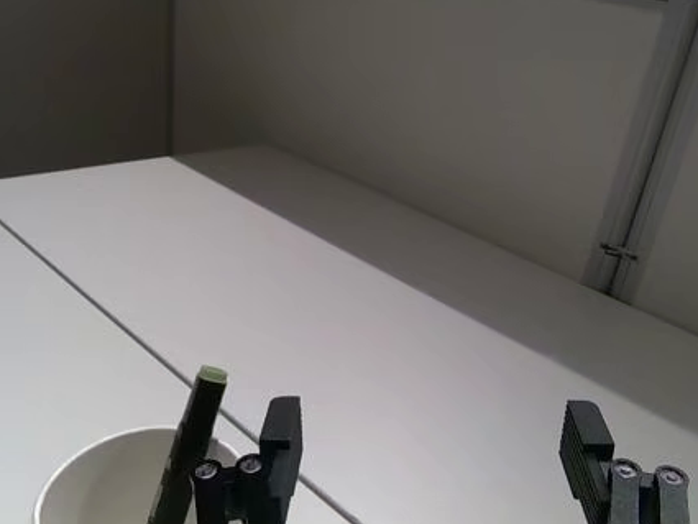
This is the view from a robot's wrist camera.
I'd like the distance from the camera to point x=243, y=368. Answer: roughly 0.587 m
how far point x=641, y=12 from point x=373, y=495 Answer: roughly 0.599 m
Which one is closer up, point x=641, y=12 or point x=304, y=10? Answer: point x=641, y=12
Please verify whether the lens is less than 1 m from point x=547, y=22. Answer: yes
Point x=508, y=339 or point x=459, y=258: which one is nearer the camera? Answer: point x=508, y=339
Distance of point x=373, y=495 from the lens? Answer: roughly 0.476 m
